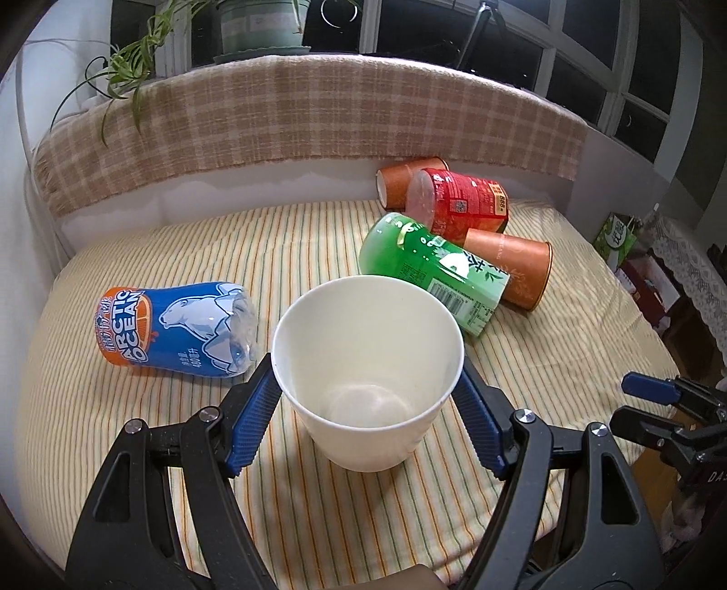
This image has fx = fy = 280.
Check whether the distance from the camera to the red bottle exceeds 50 centimetres. If it isn't there, say "can't see it". No
Depth estimate for the spot at (x=411, y=468), please. 15.3 centimetres
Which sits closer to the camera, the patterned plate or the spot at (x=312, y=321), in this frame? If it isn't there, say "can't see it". can't see it
I'd like the distance from the camera to the spot at (x=190, y=287). 16.1 centimetres
